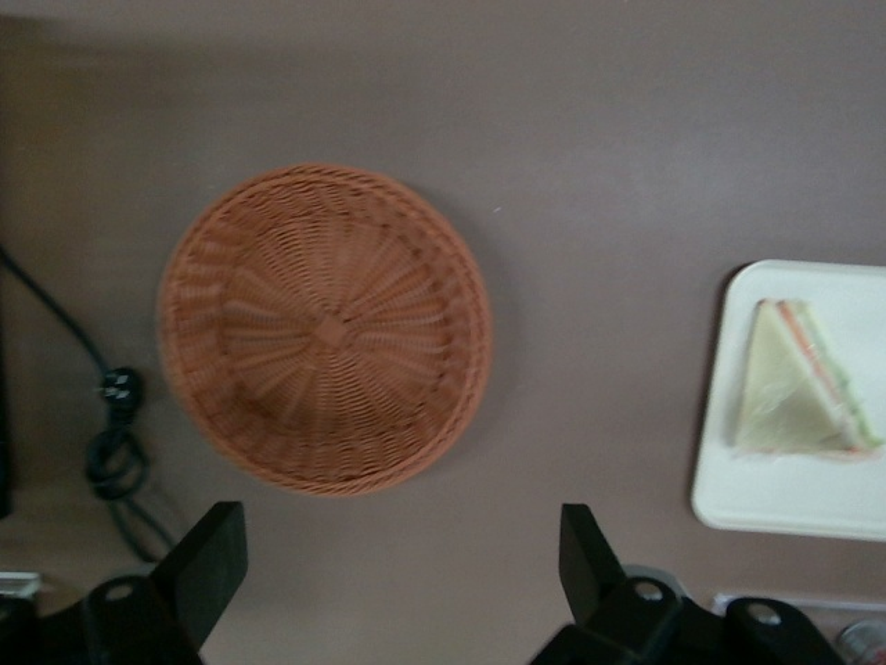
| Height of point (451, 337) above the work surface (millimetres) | 23 |
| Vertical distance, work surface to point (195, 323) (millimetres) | 31 |
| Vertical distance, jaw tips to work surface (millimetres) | 359 |
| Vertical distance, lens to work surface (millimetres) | 510 |
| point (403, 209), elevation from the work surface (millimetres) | 58 |
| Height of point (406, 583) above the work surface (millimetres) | 0 |
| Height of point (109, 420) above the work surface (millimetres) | 17 |
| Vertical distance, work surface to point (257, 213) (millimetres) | 37 |
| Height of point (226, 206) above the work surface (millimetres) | 56 |
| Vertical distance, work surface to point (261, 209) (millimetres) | 38 |
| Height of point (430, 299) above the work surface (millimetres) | 16 |
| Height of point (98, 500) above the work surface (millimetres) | 0 |
